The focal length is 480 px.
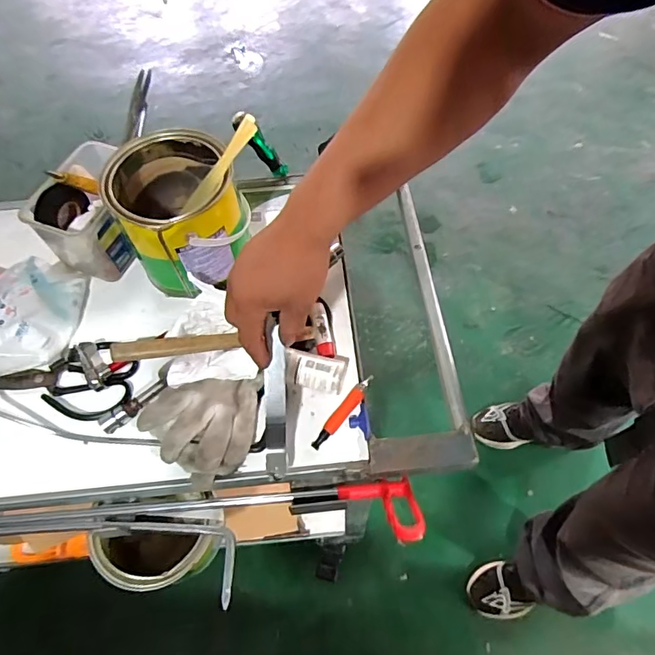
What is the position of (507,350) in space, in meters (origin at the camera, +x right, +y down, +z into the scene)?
(0.507, 0.065, 1.340)

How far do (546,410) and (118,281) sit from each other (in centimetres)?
91.3

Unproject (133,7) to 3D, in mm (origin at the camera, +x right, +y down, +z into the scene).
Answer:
(-921, -1515, 2252)

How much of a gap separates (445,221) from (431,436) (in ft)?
3.736

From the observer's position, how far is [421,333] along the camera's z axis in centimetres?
137.4

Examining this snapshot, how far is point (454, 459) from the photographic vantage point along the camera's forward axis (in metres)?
0.525

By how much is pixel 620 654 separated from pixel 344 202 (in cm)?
118.7

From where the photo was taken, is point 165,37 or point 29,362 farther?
point 165,37

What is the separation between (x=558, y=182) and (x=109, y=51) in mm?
1941

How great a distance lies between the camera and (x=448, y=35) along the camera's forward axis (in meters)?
0.353

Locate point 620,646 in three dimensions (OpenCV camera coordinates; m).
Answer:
(0.631, 0.687, 1.023)

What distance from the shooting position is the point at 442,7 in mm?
361

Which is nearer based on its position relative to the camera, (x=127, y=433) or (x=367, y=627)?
(x=127, y=433)

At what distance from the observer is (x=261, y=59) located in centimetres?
203.8

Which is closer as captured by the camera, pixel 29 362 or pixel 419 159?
pixel 419 159

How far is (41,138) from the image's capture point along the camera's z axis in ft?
5.339

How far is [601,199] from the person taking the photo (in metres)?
1.602

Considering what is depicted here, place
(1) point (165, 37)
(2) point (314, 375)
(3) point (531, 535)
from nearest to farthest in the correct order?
(2) point (314, 375)
(3) point (531, 535)
(1) point (165, 37)

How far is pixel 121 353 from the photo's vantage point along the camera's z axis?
568 millimetres

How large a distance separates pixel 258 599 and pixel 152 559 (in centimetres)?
32.8

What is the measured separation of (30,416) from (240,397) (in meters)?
0.254

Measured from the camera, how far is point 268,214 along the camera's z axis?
73.8 centimetres

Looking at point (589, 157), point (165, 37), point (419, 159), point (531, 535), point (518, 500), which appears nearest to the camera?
point (419, 159)
